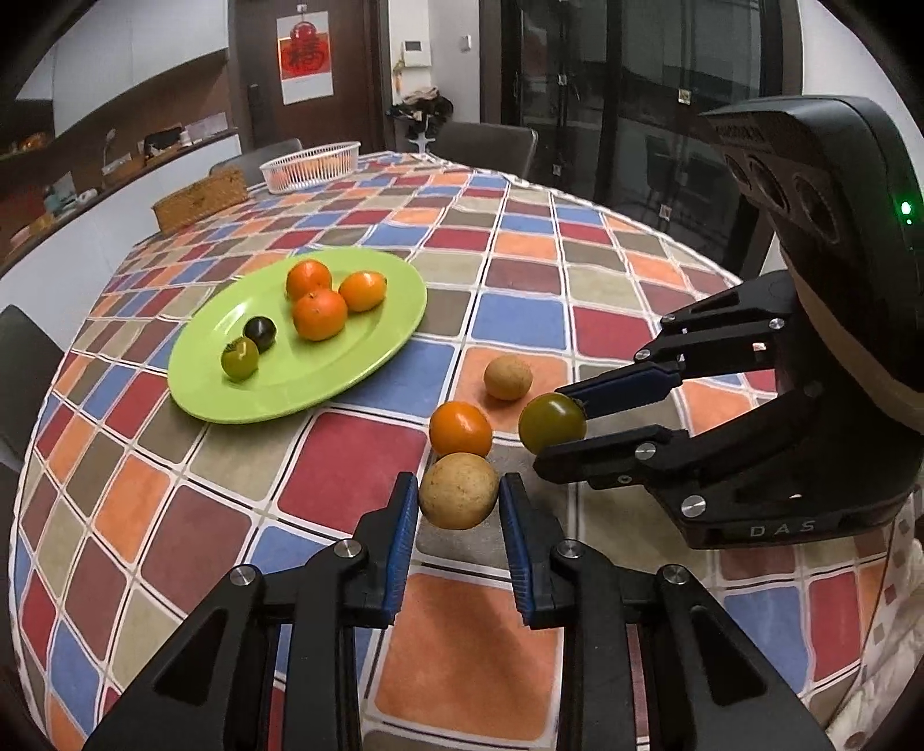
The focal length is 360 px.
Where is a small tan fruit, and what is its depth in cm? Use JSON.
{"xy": [507, 377], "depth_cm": 19.6}
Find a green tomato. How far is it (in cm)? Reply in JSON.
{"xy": [552, 422], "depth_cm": 14.1}
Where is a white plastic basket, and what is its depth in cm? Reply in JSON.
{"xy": [310, 166], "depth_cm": 65.5}
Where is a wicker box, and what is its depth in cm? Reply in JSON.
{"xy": [200, 200], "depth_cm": 59.8}
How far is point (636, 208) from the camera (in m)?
1.21
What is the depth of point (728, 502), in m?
0.07
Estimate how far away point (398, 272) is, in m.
0.28
